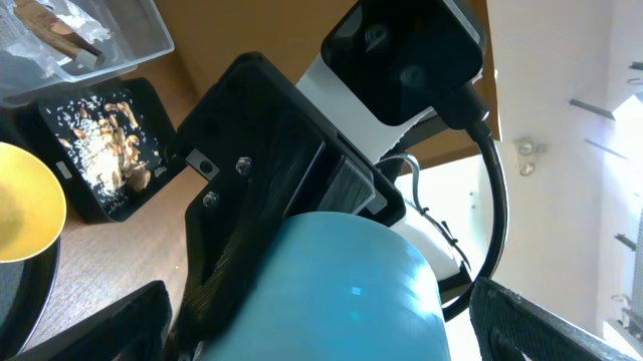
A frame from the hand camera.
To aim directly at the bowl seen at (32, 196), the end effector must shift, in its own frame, down.
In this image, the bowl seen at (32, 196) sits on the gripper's left.
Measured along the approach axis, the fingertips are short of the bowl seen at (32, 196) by 0.24 meters.
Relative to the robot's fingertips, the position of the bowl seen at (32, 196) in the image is higher.
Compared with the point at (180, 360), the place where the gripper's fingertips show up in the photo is higher.
